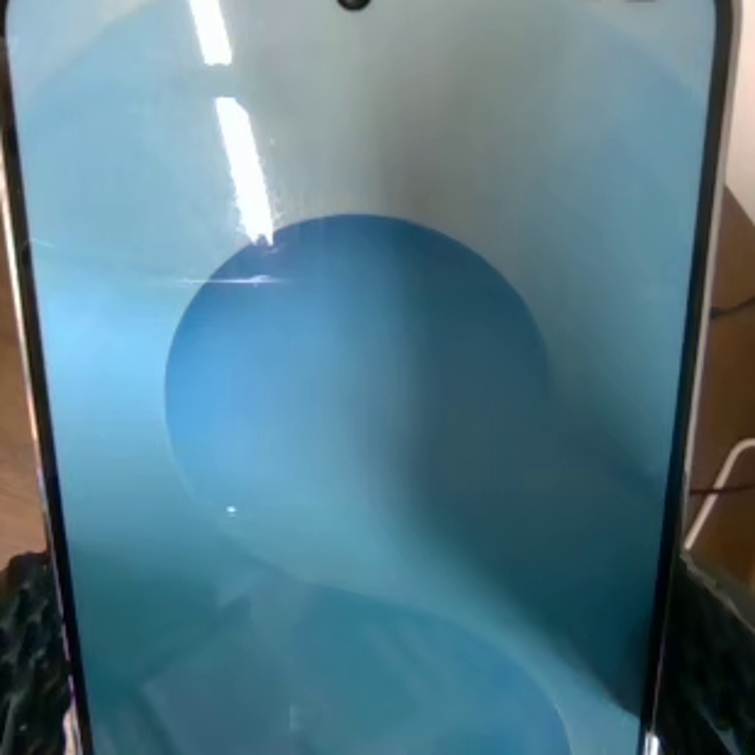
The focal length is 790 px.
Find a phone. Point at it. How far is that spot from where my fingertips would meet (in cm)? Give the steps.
Where the fingertips would meet: pixel (361, 597), depth ≈ 9.5 cm
Phone: pixel (359, 132), depth ≈ 7.8 cm
Ahead = object depth - fingertip depth = 7.8 - 9.5 = -1.7 cm
Right of the fingertips ≈ 0.0 cm
Down from the fingertips ≈ -5.2 cm
Straight-line distance = √(ahead² + right² + down²) = √((-1.7)² + 0.0² + (-5.2)²) = 5.5 cm
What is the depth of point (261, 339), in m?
0.084
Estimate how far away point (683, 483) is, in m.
0.087
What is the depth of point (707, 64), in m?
0.075
